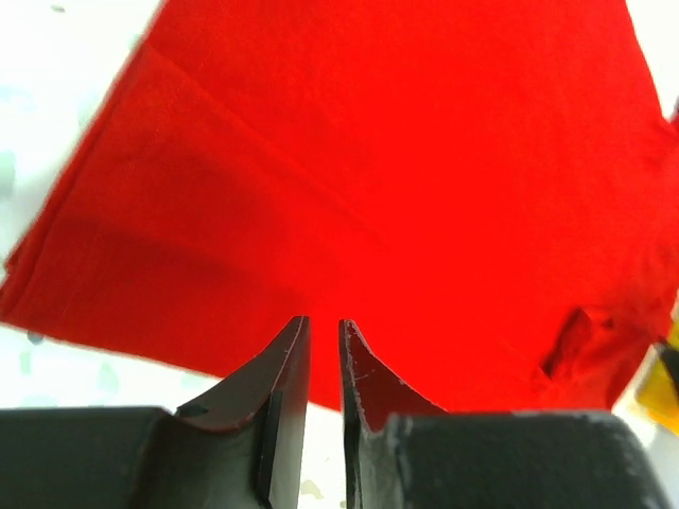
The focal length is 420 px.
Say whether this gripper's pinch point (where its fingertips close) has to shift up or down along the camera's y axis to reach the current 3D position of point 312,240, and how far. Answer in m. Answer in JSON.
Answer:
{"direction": "up", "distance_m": 0.033}

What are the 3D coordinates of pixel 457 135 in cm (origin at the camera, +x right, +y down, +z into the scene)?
(6.5, -7.2, 24.1)

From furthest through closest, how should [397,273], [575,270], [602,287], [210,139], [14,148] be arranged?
[602,287], [575,270], [397,273], [210,139], [14,148]

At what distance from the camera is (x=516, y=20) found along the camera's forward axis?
0.793ft

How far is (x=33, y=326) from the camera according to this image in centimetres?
14.9

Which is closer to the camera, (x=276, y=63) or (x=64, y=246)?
(x=64, y=246)

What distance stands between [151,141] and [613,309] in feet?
1.50

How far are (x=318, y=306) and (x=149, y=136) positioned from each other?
0.370ft

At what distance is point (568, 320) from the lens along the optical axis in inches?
14.97

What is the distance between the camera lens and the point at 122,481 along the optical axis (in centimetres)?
3.0

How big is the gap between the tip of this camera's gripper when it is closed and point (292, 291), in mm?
61

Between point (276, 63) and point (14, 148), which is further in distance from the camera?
point (276, 63)

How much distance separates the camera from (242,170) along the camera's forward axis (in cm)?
17.6

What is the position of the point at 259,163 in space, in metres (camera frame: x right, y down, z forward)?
(-0.038, -0.041, 0.180)

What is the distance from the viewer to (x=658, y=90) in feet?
1.18

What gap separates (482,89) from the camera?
24.2cm

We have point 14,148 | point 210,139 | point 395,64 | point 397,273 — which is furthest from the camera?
point 397,273

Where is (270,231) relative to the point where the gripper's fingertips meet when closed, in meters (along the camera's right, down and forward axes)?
(-0.027, -0.037, 0.043)

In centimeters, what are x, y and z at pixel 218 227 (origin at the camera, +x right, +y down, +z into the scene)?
(-5.5, -1.3, 17.7)

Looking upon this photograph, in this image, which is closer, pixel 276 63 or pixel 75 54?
pixel 75 54

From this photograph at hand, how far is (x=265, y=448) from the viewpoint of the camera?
65mm

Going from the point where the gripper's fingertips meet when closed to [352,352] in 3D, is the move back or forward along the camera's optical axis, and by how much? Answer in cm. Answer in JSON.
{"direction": "back", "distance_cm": 4.2}

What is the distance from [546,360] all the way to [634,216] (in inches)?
6.57

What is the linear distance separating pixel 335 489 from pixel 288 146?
21.9 cm

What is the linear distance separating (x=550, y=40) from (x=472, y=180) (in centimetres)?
10.5

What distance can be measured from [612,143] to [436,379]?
0.800ft

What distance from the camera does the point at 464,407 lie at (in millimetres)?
322
